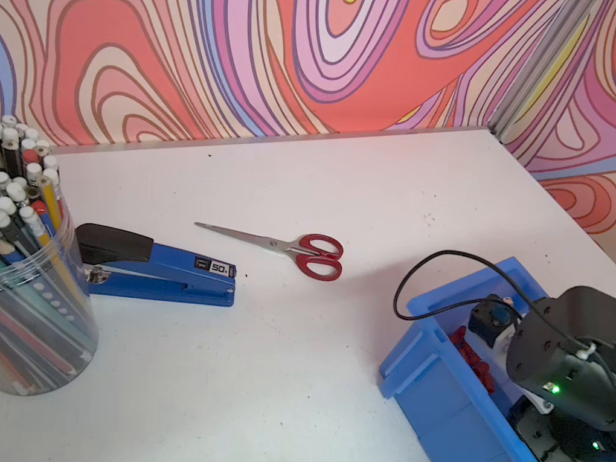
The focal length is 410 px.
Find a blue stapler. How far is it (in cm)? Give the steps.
Location: (133, 267)
Edges: (151, 299), (157, 244)
Span in pixels = √((157 - 151)² + (299 - 244)²) = 55 px
Actual span ≈ 5.4 cm
Depth = focal length · actual span / span in pixels = 410 · 5.4 / 55 = 40.3 cm
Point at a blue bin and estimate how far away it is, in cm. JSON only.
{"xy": [471, 444], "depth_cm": 33.8}
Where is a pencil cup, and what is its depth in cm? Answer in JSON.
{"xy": [20, 308], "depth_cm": 25.2}
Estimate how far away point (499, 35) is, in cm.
71.7
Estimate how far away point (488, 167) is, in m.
0.756
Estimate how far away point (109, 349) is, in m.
0.362
